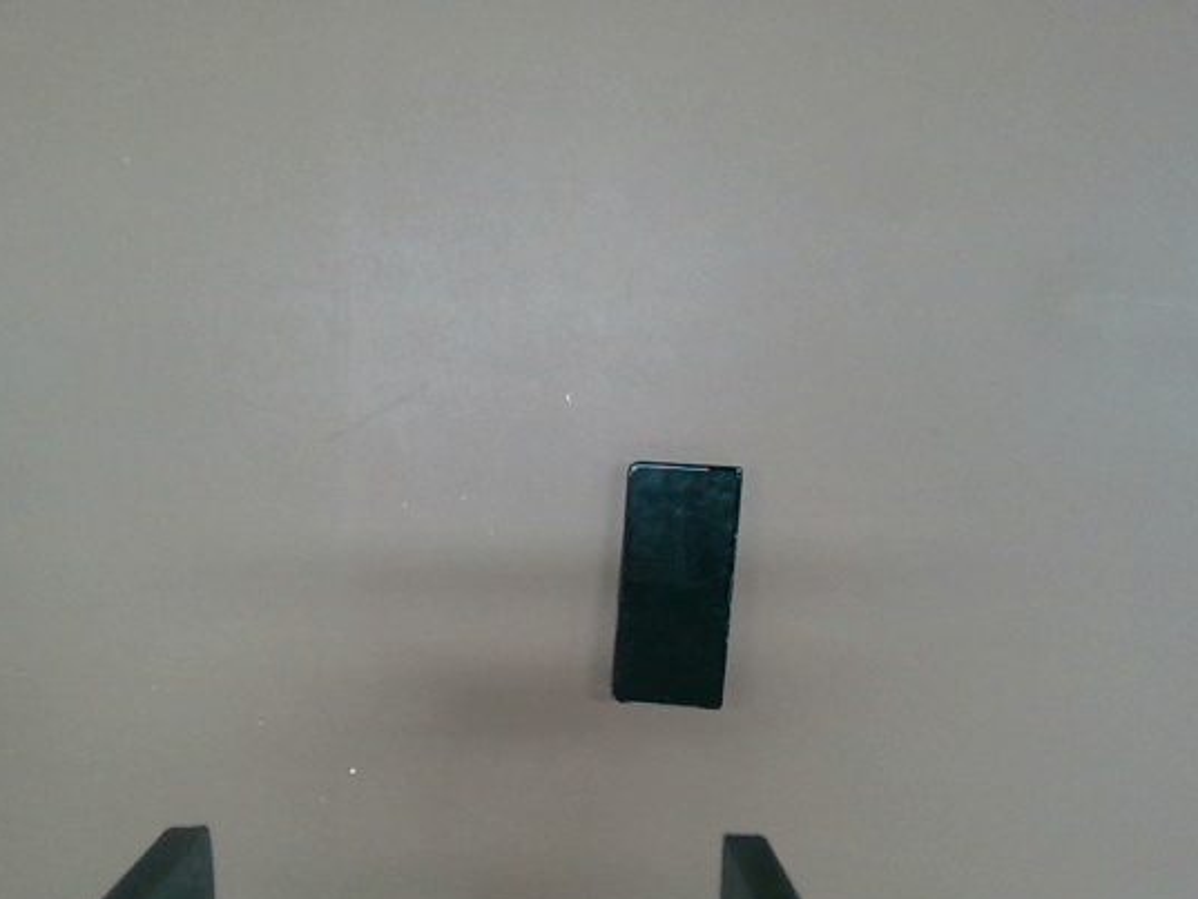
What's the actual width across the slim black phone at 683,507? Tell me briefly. About 2.8 inches.
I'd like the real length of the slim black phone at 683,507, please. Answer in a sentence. My estimate is 6.1 inches.
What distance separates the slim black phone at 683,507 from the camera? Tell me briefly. Somewhere near 21.6 inches.
